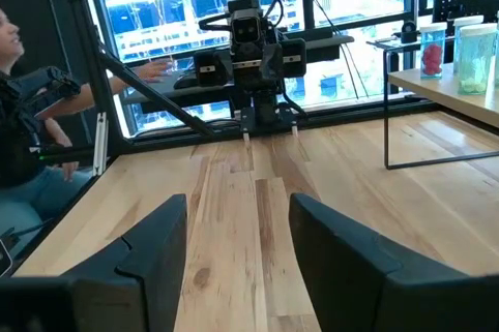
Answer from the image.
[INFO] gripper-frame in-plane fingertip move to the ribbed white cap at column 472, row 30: right: 9.1 inches, up: 2.0 inches
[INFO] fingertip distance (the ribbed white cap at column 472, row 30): 13.1 inches
